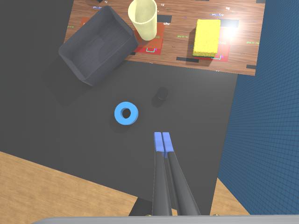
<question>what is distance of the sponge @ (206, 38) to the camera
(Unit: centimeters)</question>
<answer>41.1</answer>
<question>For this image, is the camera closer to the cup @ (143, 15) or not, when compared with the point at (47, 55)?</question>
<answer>Yep.</answer>
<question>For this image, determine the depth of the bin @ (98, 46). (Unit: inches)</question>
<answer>19.4</answer>
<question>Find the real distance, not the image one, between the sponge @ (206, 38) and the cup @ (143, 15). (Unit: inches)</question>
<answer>7.5</answer>
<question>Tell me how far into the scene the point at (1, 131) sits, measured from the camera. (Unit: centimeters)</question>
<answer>52.1</answer>
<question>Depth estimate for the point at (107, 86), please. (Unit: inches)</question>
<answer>18.7</answer>
